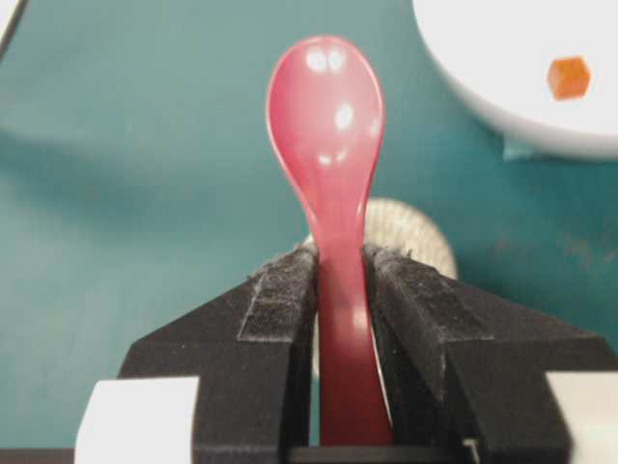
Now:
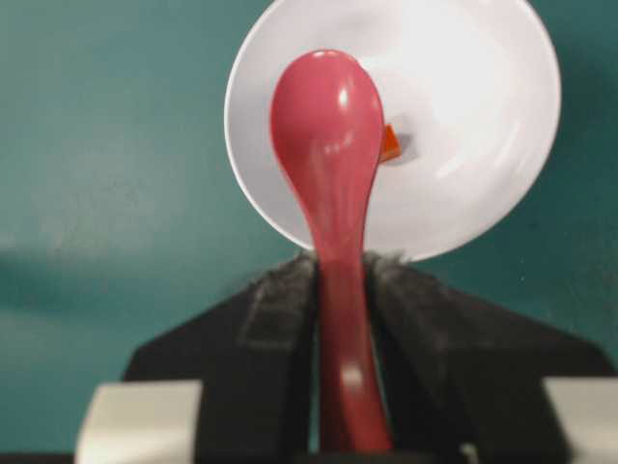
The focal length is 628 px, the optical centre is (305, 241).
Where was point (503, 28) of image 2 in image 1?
out of view
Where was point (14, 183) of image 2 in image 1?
[117, 81]
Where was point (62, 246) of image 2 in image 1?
[154, 144]
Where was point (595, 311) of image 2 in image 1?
out of view
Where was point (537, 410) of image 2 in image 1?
on the gripper
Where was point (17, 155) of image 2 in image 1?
[129, 58]
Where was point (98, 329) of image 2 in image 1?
[174, 231]
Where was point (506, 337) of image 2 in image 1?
on the gripper
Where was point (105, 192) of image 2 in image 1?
[220, 102]
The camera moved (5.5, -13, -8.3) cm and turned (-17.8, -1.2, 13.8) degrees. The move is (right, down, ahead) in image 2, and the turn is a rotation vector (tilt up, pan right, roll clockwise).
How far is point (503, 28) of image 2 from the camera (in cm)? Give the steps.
Same point in image 1: out of view, so can't triangulate
Estimated depth ≈ 29.4 cm
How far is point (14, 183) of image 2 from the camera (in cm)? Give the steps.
Same point in image 1: (117, 81)
Lens distortion: small
Without the rotation = (117, 81) rotated by (17.8, 1.2, -13.8) degrees = (46, -90)
Shift in y = -90 − 183 = -273 px
Pixels from centre = -90 − 241 = -331 px
Depth = (focal length × move down − pixels from centre × move ahead) ÷ shift = (628 × (-13) − (-331) × (-8.3)) ÷ (-273) = (-8164 − 2747.3) ÷ (-273) = -10911.3 ÷ (-273) = 40.0 cm
